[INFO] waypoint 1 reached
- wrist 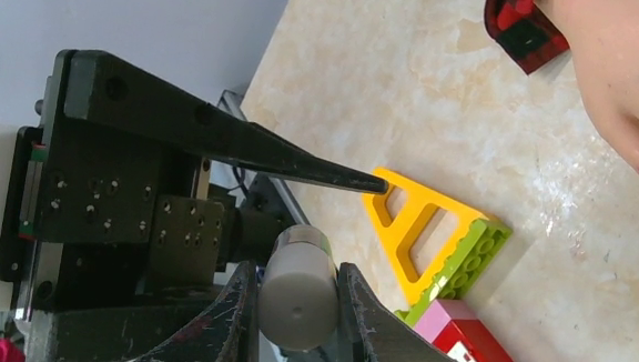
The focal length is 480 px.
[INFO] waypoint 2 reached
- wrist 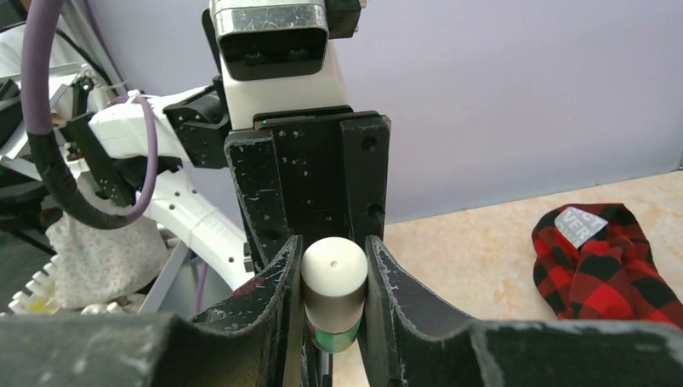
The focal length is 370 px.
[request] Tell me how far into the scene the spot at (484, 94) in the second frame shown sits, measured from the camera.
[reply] 64.4 cm
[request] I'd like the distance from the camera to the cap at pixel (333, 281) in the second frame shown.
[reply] 12.0 cm
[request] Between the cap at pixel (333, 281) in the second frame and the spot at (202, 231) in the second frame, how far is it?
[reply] 38.1 cm
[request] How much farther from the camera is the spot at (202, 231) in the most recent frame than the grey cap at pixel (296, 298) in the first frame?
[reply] 33.1 cm
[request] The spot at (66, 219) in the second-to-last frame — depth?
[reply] 14.9 cm
